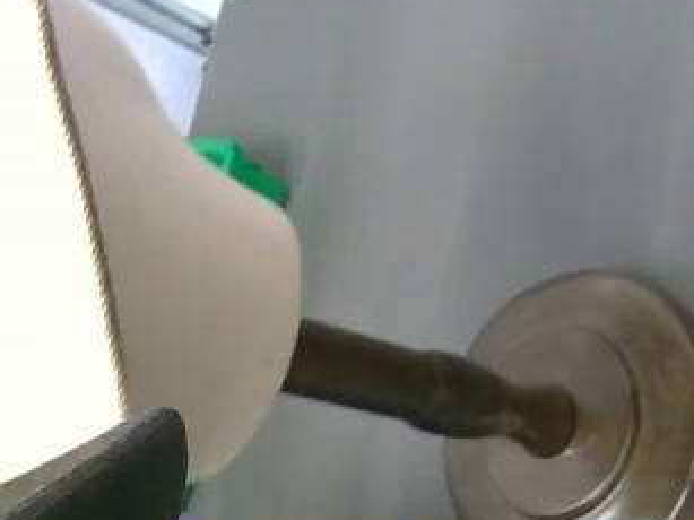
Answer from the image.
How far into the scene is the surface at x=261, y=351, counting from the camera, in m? approx. 0.256 m
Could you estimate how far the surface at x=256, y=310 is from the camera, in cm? approx. 25.4 cm
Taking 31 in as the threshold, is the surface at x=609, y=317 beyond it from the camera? no
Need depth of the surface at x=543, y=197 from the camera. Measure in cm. approx. 48.3 cm
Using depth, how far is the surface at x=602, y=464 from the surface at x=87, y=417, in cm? approx. 27.8 cm
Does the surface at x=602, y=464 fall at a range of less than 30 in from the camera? yes
